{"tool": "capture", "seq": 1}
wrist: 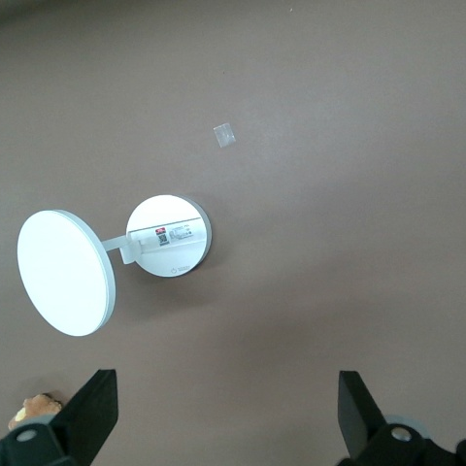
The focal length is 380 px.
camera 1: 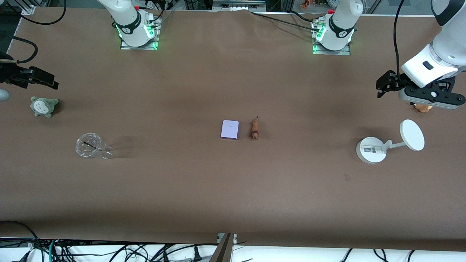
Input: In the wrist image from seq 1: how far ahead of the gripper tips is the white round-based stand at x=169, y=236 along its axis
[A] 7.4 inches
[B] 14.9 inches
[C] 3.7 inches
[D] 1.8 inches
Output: [B] 14.9 inches
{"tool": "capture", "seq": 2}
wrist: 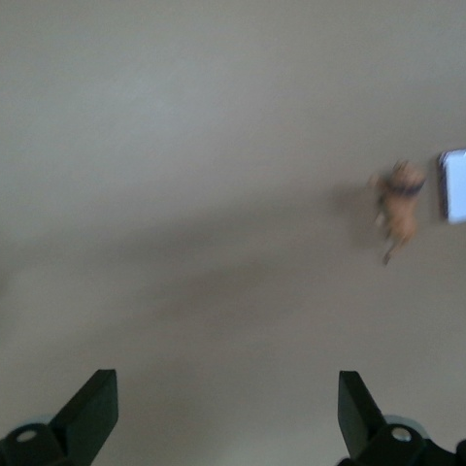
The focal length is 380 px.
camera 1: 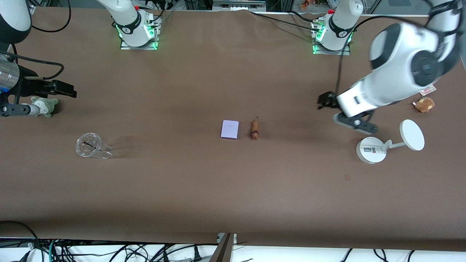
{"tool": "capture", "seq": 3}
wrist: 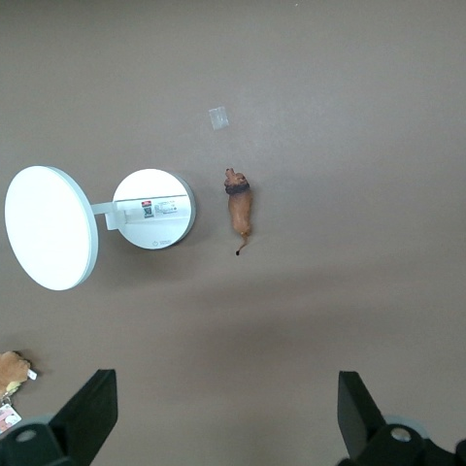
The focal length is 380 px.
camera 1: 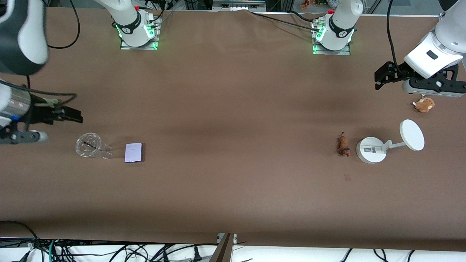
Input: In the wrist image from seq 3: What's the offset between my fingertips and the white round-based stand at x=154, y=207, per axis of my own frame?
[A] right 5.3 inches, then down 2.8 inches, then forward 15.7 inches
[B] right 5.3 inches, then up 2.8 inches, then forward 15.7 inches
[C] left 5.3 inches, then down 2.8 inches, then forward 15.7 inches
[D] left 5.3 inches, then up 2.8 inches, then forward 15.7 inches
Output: [D] left 5.3 inches, then up 2.8 inches, then forward 15.7 inches
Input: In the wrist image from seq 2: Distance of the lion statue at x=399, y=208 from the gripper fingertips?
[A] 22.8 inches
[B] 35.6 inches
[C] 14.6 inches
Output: [C] 14.6 inches
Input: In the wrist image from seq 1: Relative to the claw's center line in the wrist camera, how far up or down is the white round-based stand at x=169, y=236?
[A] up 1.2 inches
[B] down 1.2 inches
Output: [A] up 1.2 inches
